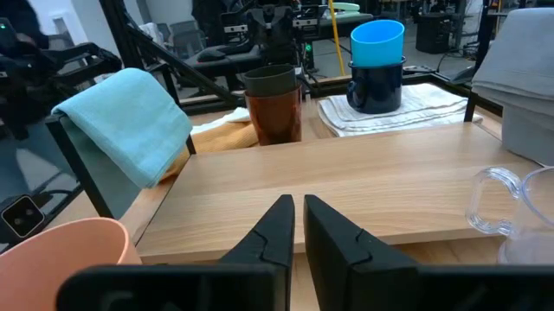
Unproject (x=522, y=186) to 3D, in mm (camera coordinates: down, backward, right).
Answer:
(15, -145, 130)

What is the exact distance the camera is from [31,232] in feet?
1.220

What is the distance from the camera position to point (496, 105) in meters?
0.489

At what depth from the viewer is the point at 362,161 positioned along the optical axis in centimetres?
33.9

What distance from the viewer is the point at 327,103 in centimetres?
59.8

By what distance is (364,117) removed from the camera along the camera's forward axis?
51.1cm

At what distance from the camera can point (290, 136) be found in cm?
43.4

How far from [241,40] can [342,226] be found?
1.732ft

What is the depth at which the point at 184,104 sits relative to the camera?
2.619ft

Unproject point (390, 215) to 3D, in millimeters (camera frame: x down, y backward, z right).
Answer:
(53, -254, 106)

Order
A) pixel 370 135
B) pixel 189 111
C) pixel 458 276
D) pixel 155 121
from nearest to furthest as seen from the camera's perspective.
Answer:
pixel 458 276
pixel 155 121
pixel 370 135
pixel 189 111

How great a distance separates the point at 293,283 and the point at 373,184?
0.131 meters

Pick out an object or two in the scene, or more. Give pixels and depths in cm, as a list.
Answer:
- navy mug (377,84): 50.0 cm

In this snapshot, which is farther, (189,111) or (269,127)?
(189,111)

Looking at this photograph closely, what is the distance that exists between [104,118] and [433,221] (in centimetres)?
28.3

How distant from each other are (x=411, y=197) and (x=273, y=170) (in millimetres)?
156

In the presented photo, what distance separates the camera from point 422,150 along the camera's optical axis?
341mm

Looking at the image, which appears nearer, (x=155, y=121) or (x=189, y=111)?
(x=155, y=121)
